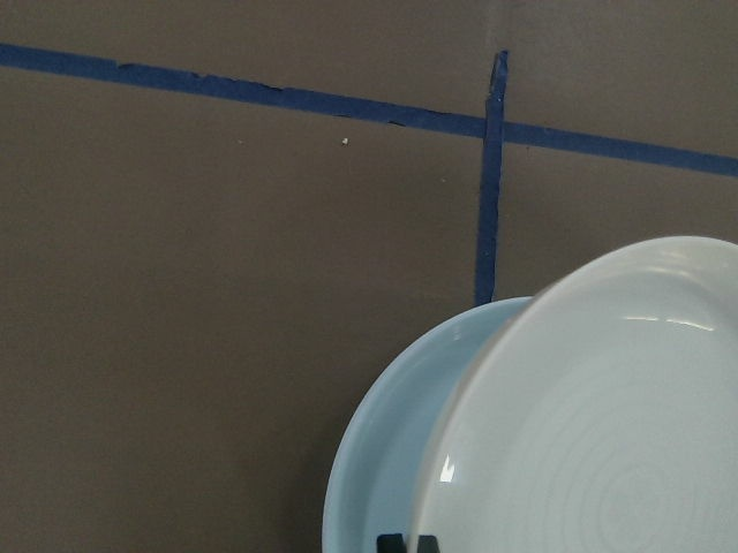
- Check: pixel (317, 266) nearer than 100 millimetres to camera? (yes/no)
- no
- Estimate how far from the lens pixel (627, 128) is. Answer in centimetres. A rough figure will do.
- 26 centimetres
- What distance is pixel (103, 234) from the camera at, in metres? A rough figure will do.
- 0.22 metres
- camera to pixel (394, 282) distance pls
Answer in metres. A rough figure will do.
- 0.24 metres
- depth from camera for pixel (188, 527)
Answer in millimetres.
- 218 millimetres
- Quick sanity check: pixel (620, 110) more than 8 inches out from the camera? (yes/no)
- yes
